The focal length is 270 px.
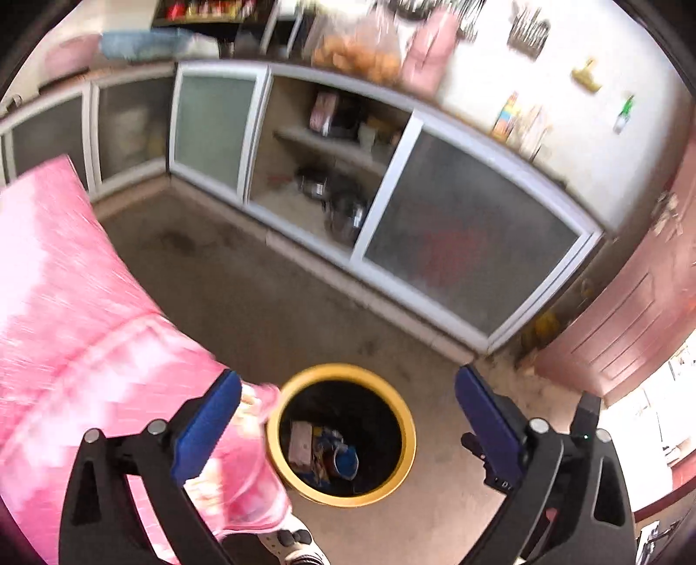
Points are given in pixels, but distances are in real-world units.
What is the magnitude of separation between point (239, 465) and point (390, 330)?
85.8 centimetres

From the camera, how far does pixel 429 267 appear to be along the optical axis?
32.38 inches

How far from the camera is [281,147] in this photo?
3.178 feet

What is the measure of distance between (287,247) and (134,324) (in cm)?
91.6

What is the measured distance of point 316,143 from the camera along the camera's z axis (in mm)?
879

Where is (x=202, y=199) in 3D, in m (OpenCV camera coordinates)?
(-0.712, -0.470, 1.112)

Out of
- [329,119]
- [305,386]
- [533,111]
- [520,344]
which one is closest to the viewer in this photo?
[305,386]

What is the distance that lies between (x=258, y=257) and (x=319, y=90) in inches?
29.03

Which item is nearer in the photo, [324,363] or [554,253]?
[554,253]

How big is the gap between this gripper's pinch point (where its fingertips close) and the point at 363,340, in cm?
79.5

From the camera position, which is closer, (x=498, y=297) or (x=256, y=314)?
(x=498, y=297)

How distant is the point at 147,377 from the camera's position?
0.141m

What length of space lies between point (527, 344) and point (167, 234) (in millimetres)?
1786

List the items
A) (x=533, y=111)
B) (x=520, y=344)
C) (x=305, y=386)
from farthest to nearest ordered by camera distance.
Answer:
(x=520, y=344) → (x=533, y=111) → (x=305, y=386)

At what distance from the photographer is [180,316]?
2.432 ft

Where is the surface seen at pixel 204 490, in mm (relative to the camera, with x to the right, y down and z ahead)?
(-97, 133, 126)

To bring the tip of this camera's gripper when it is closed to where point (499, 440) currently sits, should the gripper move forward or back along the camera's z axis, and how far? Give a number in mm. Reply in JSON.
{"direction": "back", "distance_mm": 64}

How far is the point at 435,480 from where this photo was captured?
628 millimetres

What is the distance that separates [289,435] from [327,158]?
1275 millimetres

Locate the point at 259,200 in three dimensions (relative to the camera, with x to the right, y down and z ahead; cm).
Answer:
(-37.6, -40.7, 105.3)

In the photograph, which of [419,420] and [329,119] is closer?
[419,420]

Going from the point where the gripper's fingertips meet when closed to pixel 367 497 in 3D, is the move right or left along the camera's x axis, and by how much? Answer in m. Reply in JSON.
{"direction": "right", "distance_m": 0.033}

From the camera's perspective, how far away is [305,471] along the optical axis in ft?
1.623

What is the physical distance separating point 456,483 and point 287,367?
654 millimetres

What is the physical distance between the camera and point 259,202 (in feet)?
3.423

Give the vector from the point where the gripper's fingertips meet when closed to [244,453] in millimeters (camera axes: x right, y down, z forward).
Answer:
(-81, 90, 41)

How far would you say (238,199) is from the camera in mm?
1002
